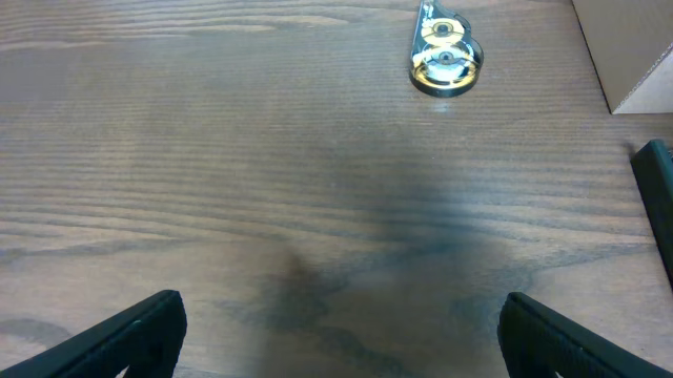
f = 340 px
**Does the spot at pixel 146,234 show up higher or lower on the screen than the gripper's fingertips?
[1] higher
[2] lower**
1

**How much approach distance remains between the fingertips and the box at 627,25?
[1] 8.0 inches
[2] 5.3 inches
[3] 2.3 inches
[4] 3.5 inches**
2

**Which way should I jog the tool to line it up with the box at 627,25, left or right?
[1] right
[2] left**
1

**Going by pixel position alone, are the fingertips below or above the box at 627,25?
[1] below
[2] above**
1

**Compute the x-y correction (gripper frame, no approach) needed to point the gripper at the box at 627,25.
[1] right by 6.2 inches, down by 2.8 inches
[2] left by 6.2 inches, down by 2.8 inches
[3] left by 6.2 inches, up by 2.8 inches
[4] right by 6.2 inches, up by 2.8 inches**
4

